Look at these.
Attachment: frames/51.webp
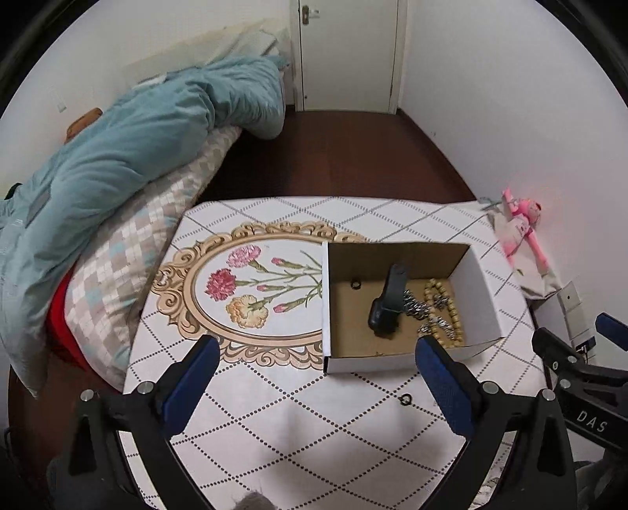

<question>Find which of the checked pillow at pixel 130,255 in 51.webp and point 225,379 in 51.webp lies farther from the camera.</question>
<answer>Looks like the checked pillow at pixel 130,255 in 51.webp.</answer>
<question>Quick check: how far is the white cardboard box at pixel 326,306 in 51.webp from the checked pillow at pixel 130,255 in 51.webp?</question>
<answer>Roughly 333 mm.</answer>
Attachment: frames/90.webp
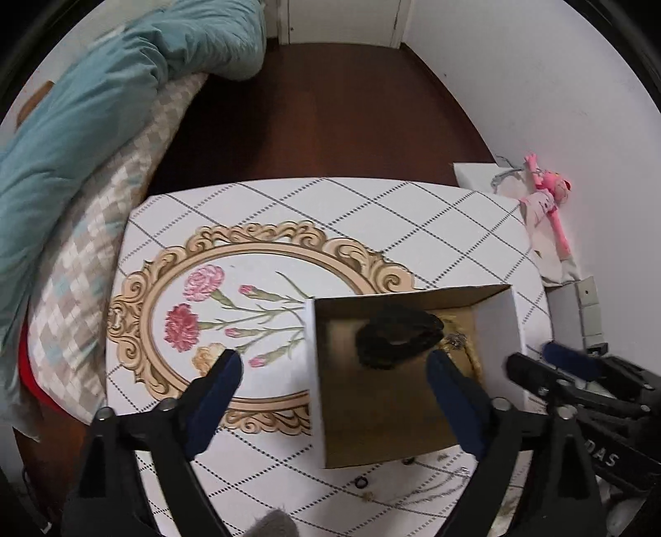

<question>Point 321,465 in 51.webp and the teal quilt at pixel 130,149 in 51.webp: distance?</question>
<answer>About 541 mm.</answer>
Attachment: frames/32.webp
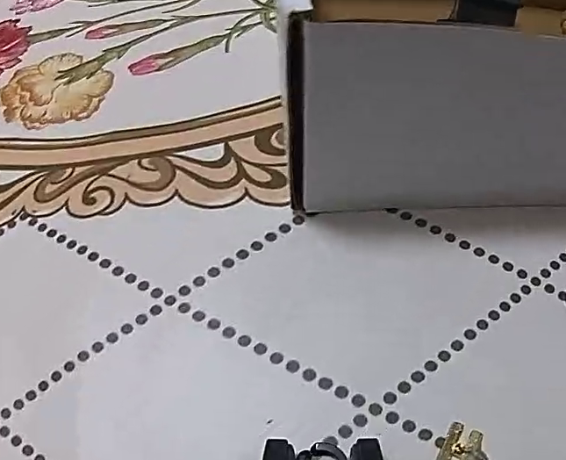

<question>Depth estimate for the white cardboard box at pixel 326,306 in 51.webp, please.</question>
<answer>Looks like 199 mm.</answer>
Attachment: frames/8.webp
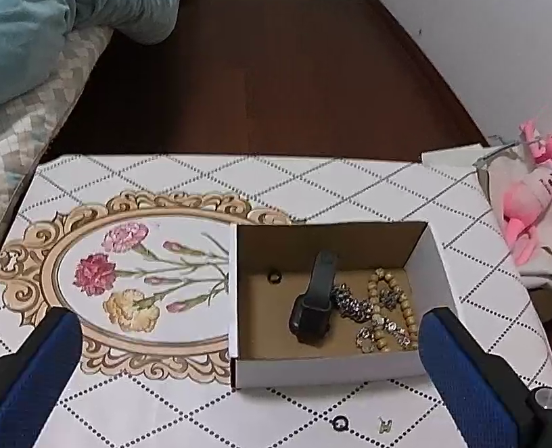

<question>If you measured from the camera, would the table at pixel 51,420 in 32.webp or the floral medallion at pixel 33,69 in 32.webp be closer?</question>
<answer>The table, I think.</answer>
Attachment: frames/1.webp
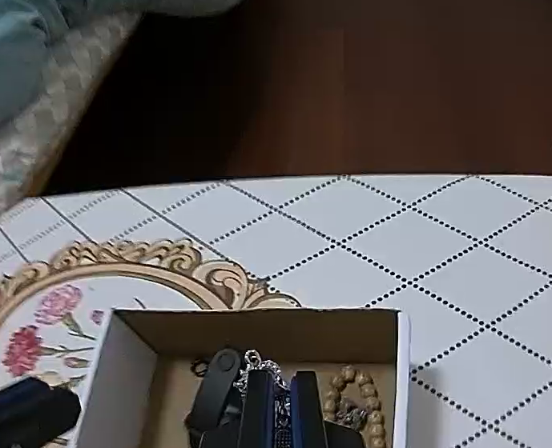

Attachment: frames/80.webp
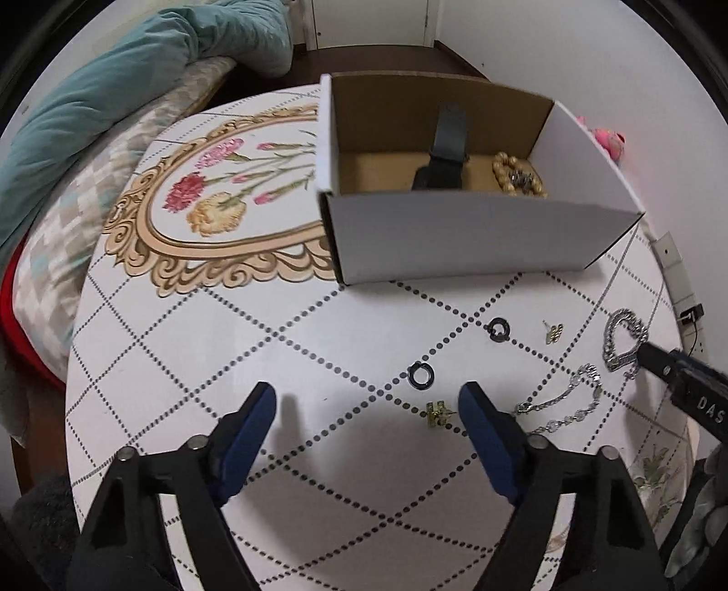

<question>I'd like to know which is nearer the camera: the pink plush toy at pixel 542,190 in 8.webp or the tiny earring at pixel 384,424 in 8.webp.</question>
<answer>Looks like the tiny earring.</answer>
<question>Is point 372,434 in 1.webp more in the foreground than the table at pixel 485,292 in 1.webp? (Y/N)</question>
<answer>Y</answer>
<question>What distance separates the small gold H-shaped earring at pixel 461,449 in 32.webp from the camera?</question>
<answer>122 mm, roughly.</answer>
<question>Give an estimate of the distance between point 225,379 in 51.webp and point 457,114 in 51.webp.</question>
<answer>Roughly 1496 mm in a straight line.</answer>
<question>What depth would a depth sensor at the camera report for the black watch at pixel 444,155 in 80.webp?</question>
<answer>Around 130 mm.</answer>
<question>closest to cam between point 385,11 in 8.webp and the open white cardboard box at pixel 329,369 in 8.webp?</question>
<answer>The open white cardboard box at pixel 329,369 in 8.webp, by the look of it.</answer>
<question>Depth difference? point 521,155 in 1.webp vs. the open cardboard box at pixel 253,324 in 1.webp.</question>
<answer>Close to 658 mm.</answer>
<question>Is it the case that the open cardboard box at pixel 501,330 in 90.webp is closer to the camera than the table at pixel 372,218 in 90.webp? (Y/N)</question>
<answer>Y</answer>
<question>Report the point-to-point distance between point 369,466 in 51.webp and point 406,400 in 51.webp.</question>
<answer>Looks like 79 mm.</answer>
